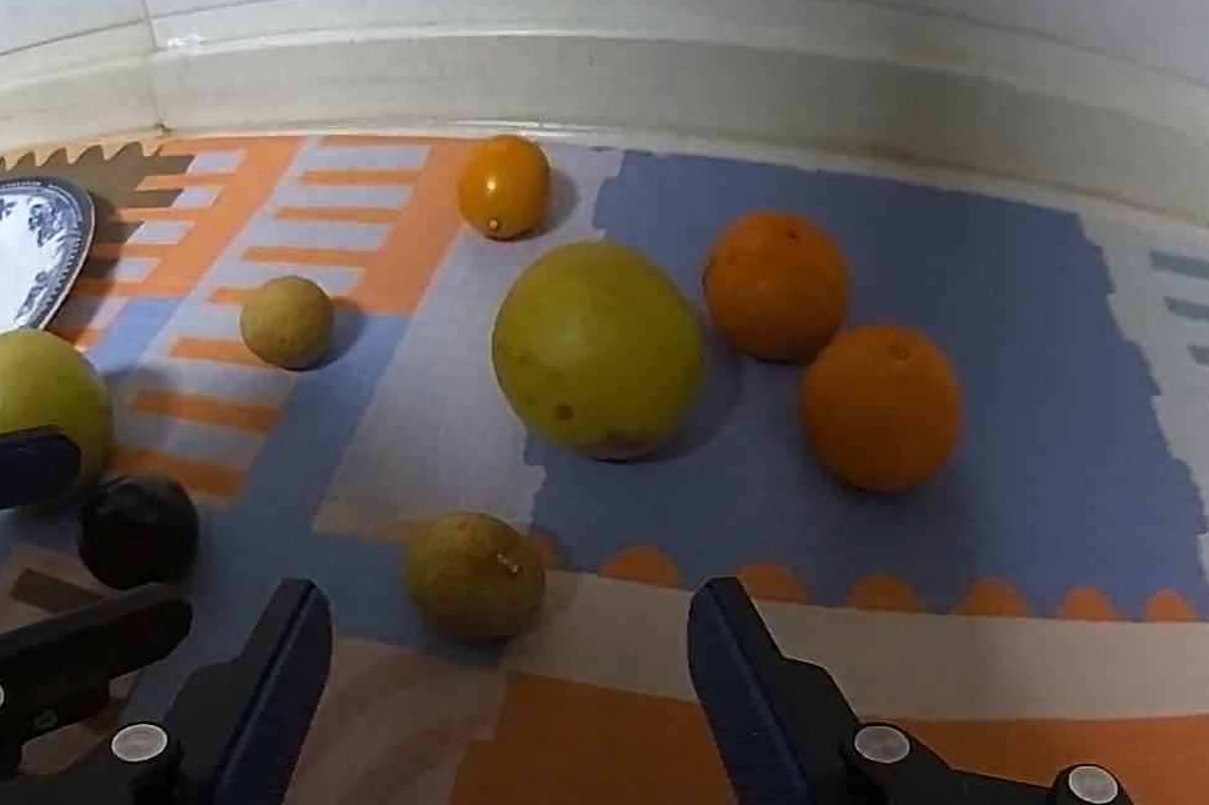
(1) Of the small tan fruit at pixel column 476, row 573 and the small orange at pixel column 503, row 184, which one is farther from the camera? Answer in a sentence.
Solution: For the small orange at pixel column 503, row 184 versus the small tan fruit at pixel column 476, row 573, the deeper object is the small orange.
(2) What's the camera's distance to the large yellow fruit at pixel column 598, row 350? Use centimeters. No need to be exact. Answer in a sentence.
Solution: From the viewpoint of this photo, the large yellow fruit at pixel column 598, row 350 is 16 cm away.
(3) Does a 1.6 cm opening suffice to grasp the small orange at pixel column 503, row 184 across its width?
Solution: no
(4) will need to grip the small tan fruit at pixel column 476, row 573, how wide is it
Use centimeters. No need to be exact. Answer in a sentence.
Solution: To fit around the small tan fruit at pixel column 476, row 573, the fingers should spread 3 cm.
